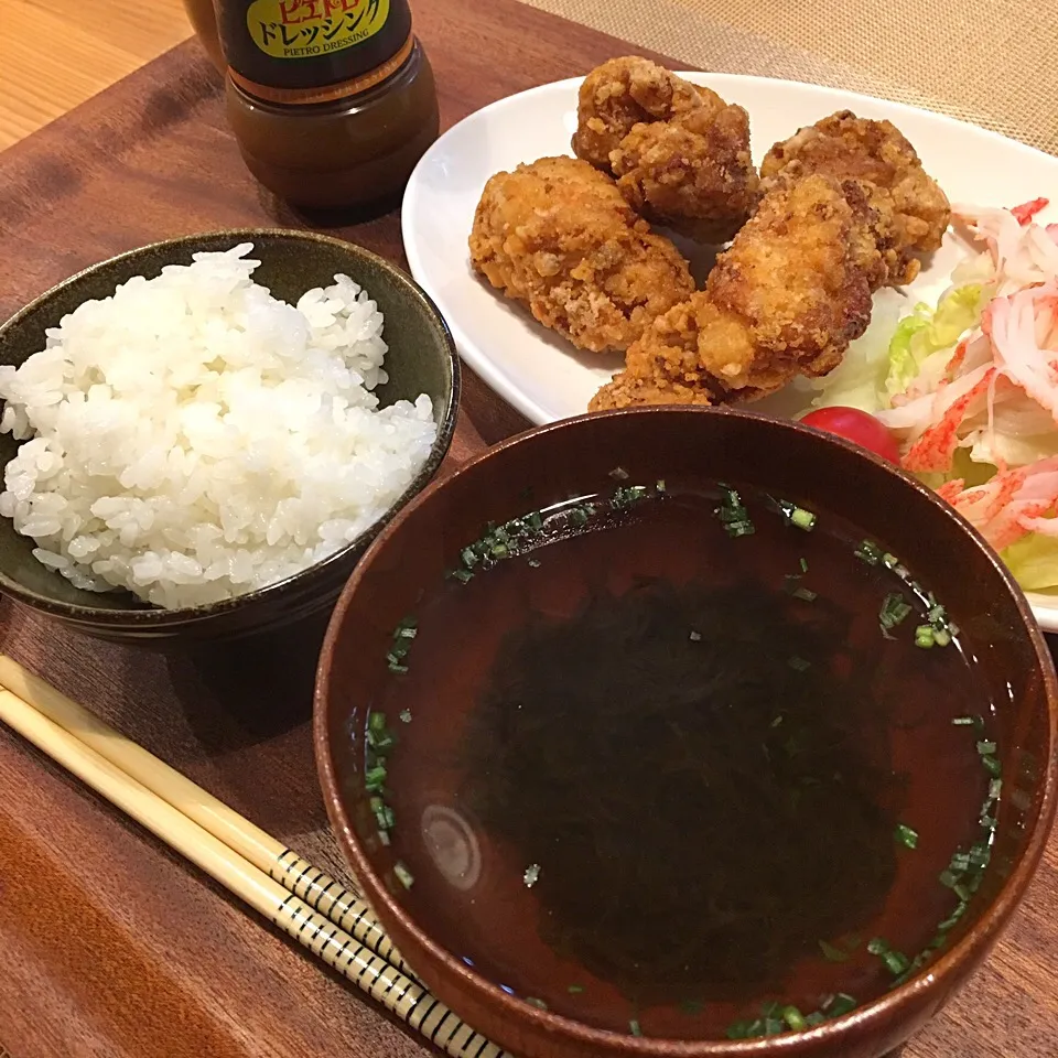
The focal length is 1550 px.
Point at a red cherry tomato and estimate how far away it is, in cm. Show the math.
Position in the image: (855, 430)
Edge pixels: (811, 411), (899, 450)
Apparent size = √((899 − 811)² + (450 − 411)²) = 96 px
True size ≈ 2.1 cm
Distance = focal length × true size ÷ apparent size = 1550 × 2.1 ÷ 96 = 33.9 cm
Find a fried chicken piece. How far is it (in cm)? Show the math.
Position in the image: (762, 306)
Edge pixels: (592, 410), (872, 214)
Apparent size = √((872 − 592)² + (410 − 214)²) = 342 px
True size ≈ 7.4 cm
Distance = focal length × true size ÷ apparent size = 1550 × 7.4 ÷ 342 = 33.5 cm
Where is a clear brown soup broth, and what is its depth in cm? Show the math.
Position in the image: (679, 769)
Edge pixels: (388, 774), (979, 765)
Apparent size = √((979 − 388)² + (774 − 765)²) = 591 px
True size ≈ 9.8 cm
Distance = focal length × true size ÷ apparent size = 1550 × 9.8 ÷ 591 = 25.7 cm
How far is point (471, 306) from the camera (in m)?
0.372
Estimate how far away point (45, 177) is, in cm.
42.0
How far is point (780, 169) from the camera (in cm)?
37.2
